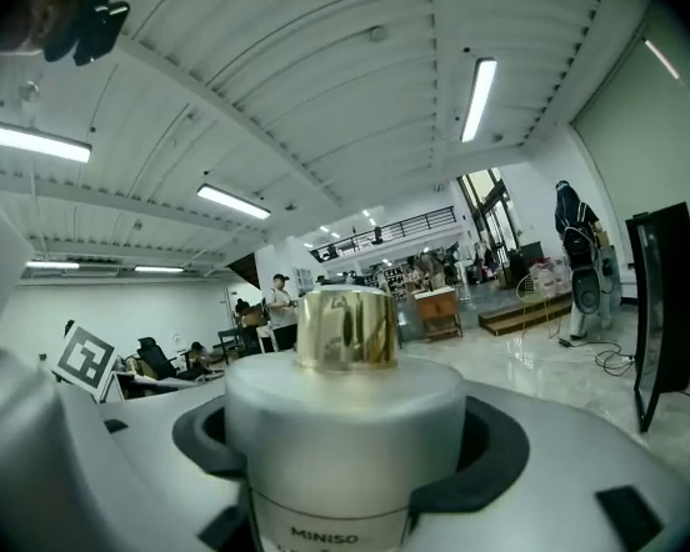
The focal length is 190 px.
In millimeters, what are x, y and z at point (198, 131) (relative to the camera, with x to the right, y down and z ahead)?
(-1399, -1393, 1262)

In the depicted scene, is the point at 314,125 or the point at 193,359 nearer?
the point at 314,125

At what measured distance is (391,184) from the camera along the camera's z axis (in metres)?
3.181

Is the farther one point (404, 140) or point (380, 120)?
point (404, 140)

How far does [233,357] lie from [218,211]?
3634 mm

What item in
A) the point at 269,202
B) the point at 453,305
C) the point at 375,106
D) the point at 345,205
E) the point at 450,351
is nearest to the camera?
the point at 375,106

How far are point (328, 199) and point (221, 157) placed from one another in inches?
68.65

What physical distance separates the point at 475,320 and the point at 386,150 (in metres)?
3.022

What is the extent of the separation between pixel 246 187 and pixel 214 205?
2.158 feet

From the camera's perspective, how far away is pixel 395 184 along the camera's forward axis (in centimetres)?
316.4

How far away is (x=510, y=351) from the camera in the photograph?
1.580 metres

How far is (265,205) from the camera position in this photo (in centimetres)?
301.2

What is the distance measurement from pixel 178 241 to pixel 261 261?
189.0 cm

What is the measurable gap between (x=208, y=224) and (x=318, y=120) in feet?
8.055

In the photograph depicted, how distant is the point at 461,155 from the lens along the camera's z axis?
2.655m

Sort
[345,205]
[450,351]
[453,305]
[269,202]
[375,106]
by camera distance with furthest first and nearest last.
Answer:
1. [345,205]
2. [269,202]
3. [453,305]
4. [450,351]
5. [375,106]

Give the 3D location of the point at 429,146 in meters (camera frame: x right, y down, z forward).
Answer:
(1.197, -1.845, 2.254)

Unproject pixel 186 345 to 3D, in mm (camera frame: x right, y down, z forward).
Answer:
(-4421, 1921, 4153)

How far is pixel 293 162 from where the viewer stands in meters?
2.079

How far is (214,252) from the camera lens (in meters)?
4.271

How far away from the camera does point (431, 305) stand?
267.5 cm

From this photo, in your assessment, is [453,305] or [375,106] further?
[453,305]

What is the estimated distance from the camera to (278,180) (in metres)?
2.462
